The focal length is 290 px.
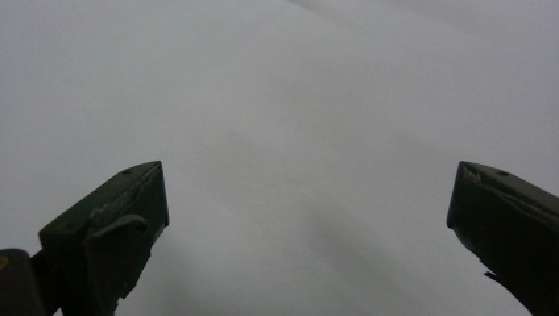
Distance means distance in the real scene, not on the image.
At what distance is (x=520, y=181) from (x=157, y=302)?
0.159 metres

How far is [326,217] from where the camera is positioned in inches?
6.17

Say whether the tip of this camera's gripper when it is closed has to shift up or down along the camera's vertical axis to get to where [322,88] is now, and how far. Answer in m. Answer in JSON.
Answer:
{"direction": "up", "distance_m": 0.052}

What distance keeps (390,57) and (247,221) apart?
0.482 feet

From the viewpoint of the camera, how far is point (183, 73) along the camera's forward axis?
20.3 centimetres

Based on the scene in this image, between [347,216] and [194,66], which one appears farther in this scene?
[194,66]

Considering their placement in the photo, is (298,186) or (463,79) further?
(463,79)

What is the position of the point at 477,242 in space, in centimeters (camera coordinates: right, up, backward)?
(5.4, -2.3, -7.6)

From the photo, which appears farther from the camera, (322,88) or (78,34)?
(78,34)

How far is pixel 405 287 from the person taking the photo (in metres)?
0.141

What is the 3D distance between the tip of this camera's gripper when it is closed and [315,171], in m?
0.056

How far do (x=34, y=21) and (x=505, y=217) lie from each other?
331 mm

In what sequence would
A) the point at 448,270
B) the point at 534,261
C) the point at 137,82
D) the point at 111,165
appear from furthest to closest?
the point at 137,82 > the point at 111,165 > the point at 448,270 > the point at 534,261

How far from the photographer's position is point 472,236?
78 millimetres

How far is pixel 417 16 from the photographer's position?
212 millimetres

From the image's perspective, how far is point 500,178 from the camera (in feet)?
0.243

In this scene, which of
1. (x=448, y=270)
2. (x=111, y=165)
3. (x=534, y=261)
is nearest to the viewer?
(x=534, y=261)

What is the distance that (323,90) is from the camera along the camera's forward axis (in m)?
0.190

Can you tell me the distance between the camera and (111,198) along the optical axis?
6.7 cm

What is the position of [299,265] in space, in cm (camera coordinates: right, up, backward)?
(1.1, -5.6, -14.8)

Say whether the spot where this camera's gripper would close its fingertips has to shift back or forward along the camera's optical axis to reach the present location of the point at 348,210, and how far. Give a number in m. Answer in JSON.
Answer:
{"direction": "forward", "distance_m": 0.045}

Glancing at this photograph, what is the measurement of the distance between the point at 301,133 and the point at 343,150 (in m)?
0.028

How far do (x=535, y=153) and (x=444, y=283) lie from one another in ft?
0.312

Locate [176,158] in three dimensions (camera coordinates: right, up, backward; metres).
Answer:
(-0.063, -0.001, -0.176)

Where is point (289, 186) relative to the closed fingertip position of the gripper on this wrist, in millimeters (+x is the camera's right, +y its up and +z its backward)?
(-3, -10, -53)

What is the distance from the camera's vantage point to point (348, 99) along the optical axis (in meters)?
0.186

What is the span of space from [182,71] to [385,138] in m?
0.145
